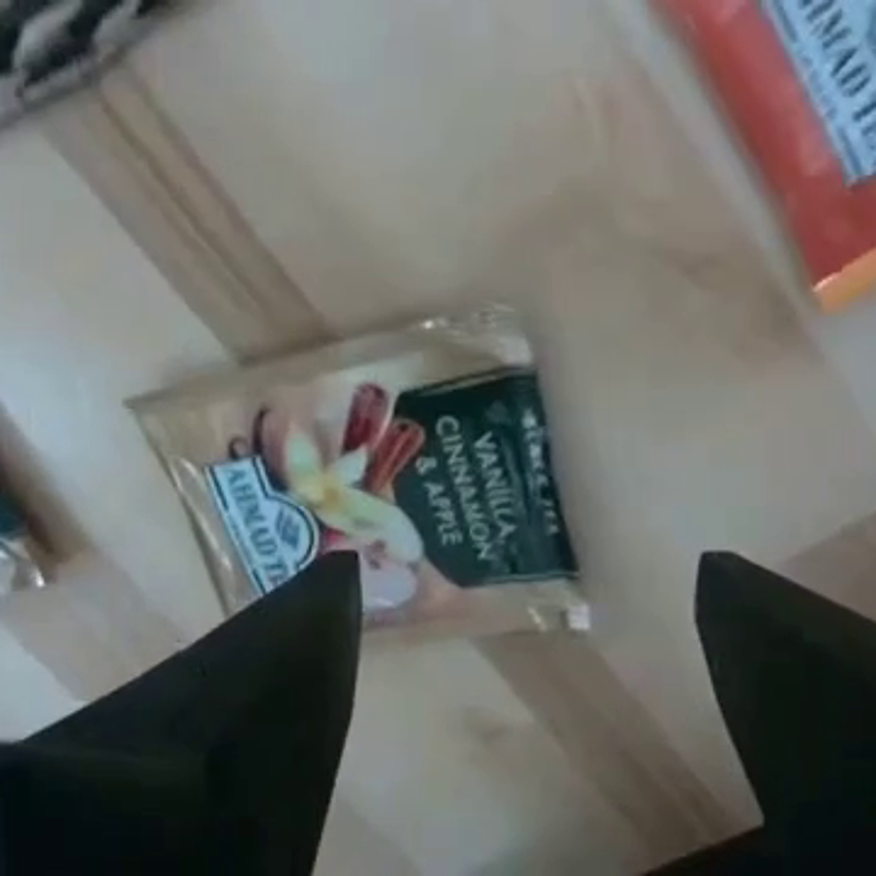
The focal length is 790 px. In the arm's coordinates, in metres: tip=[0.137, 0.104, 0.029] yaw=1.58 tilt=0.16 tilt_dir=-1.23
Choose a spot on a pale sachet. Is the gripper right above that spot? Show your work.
Pale sachet: at (368, 497)
Going straight down, the gripper lands at: (547, 456)
Offset right in the picture ≈ -0.034 m
Offset up in the picture ≈ -0.012 m
Picture right, in the arm's axes = (cos(yaw), sin(yaw)) = (cos(1.58), sin(1.58)) = (-0.009, 1.000)
Picture up, in the arm's axes = (-sin(yaw), cos(yaw)) = (-1.000, -0.009)
Move = offset right · picture right + offset up · picture up = -0.034 · (-0.009, 1.000) + (-0.012) · (-1.000, -0.009) = (0.012, -0.034) m
New position = tip + move = (0.137, 0.104) + (0.012, -0.034) = (0.149, 0.070) m
Length of the move = √(0.012² + (-0.034)²) = 0.036 m
Lined up (within 0.02 m)? 0.036 ≥ 0.02, so no
